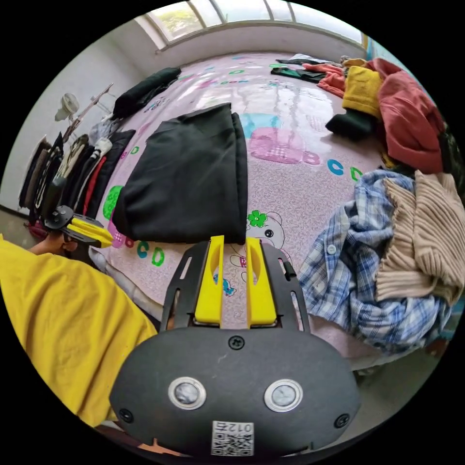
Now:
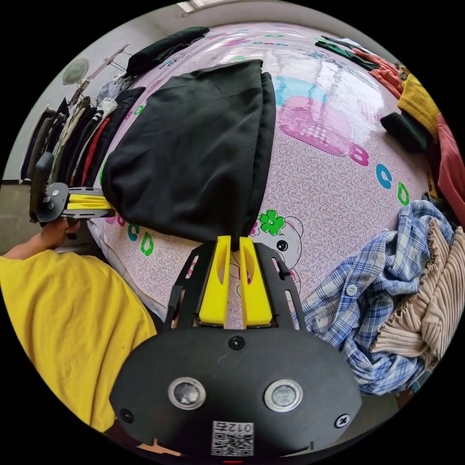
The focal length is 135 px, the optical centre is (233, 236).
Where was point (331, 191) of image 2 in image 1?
[295, 188]
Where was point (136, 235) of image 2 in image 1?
[146, 252]
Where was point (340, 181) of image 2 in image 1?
[300, 180]
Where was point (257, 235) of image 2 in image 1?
[248, 229]
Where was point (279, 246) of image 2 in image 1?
[266, 234]
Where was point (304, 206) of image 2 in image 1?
[278, 202]
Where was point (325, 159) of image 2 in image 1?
[286, 168]
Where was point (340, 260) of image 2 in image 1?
[316, 234]
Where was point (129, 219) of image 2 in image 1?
[141, 238]
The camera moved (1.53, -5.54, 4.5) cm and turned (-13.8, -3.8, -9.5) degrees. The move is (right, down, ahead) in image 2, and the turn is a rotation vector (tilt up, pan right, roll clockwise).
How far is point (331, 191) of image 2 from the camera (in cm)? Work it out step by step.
In image 1: (295, 188)
Lens distortion: too large to triangulate
Depth ~ 13.9 cm
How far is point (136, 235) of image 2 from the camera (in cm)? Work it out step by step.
In image 1: (146, 252)
Lens distortion: too large to triangulate
Depth ~ 21.2 cm
